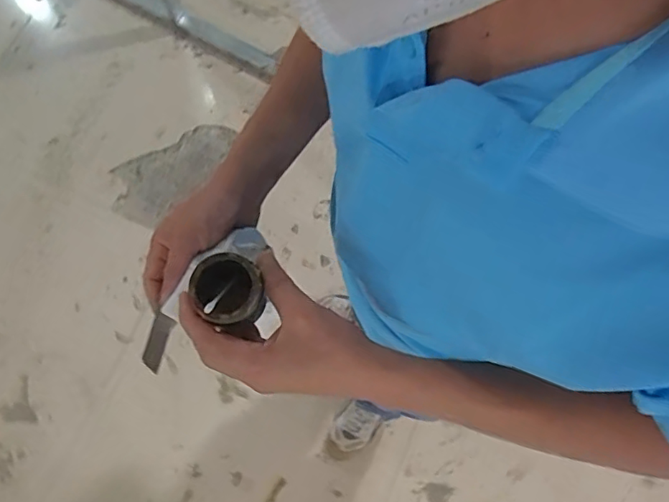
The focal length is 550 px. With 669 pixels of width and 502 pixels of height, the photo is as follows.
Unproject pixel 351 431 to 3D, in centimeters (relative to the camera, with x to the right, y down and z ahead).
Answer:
(4.2, 45.2, 137.1)

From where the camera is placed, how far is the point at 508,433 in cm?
38.1

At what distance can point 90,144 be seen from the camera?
1.594 m

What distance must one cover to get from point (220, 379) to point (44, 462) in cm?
46.0

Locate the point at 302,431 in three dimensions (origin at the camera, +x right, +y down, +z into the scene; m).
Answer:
(-0.082, 0.466, 1.415)

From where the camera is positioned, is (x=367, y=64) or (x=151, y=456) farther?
(x=151, y=456)

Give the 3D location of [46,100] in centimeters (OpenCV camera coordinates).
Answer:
(-86.1, -45.1, 163.7)

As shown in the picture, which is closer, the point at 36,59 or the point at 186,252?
the point at 186,252

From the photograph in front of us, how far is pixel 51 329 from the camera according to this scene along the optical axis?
1442mm

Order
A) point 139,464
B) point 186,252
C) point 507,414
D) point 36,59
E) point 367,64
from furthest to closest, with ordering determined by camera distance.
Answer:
point 36,59 > point 139,464 > point 186,252 > point 507,414 > point 367,64

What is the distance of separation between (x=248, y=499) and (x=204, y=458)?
15.2 centimetres

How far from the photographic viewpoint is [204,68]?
5.488ft

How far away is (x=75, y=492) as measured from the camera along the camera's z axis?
4.352 ft

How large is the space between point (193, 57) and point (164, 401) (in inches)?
40.08

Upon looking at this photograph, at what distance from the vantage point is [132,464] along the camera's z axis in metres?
1.367

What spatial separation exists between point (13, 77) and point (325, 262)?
1097 mm

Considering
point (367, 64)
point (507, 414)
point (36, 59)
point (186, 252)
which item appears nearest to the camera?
point (367, 64)

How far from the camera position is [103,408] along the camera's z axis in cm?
140.2

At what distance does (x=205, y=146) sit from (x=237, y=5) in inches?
19.97

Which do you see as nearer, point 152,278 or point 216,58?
point 152,278

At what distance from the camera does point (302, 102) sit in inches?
21.47

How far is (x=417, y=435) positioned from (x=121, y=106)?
1.250m

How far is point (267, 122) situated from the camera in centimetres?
53.6
